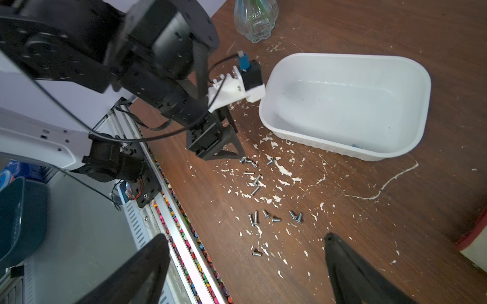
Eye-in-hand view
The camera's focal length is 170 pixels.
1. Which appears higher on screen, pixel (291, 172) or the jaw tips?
pixel (291, 172)
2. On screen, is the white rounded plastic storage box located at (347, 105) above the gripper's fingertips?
yes
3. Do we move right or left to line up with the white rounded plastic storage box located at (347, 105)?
right
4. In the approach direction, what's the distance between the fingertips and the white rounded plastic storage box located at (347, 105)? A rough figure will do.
11 inches
